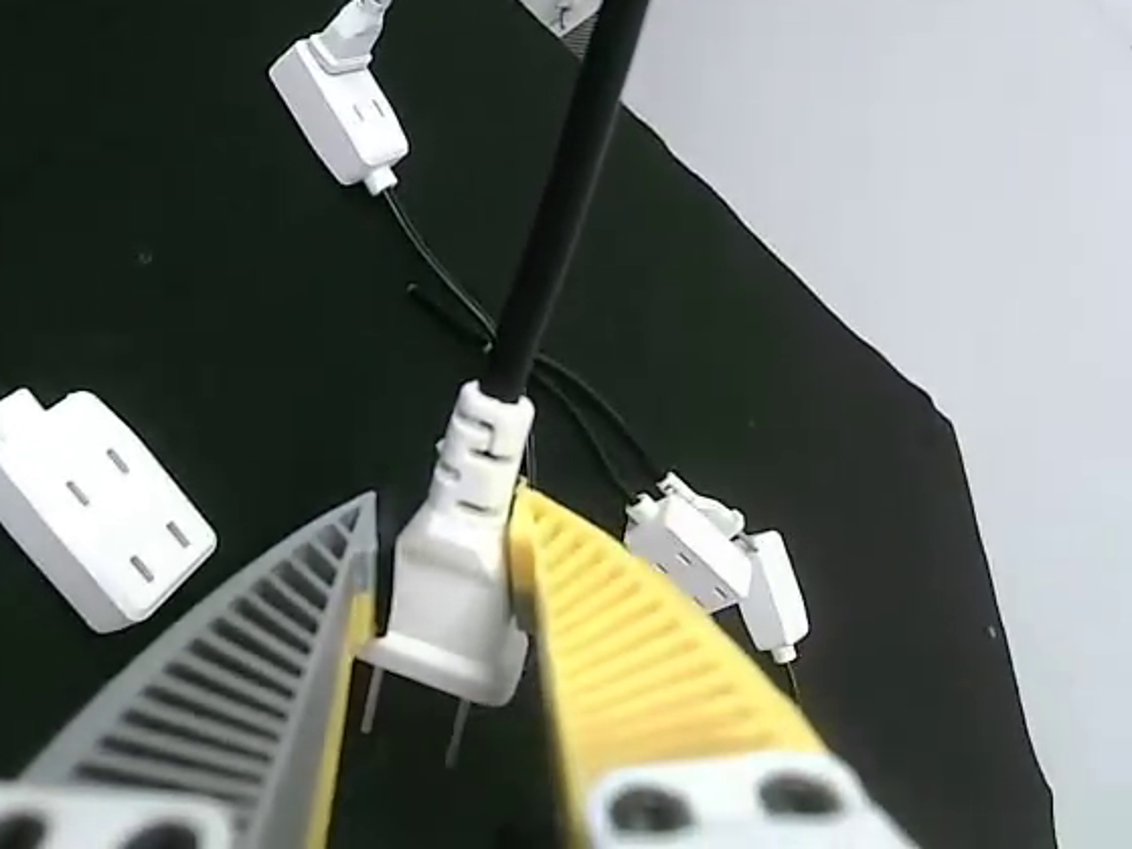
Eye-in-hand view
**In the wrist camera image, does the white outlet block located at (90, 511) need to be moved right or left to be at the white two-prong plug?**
Right

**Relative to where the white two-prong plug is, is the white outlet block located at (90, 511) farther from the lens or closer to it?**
Farther

